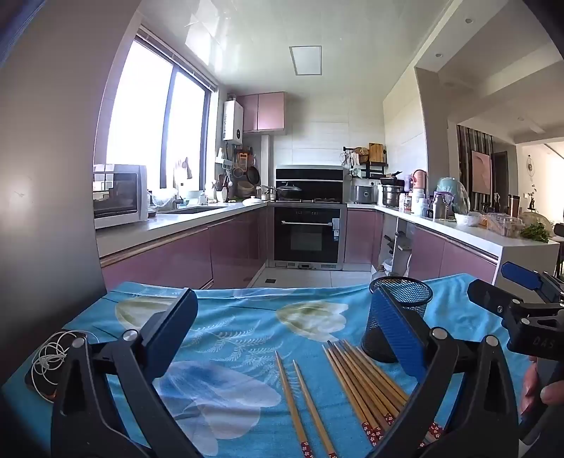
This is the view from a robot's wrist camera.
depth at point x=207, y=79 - 1.896 metres.
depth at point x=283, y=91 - 2.508 metres.
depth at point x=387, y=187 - 2.029 metres.
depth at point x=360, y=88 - 2.239 metres.
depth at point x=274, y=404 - 0.172 metres.
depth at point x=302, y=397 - 0.183 metres.
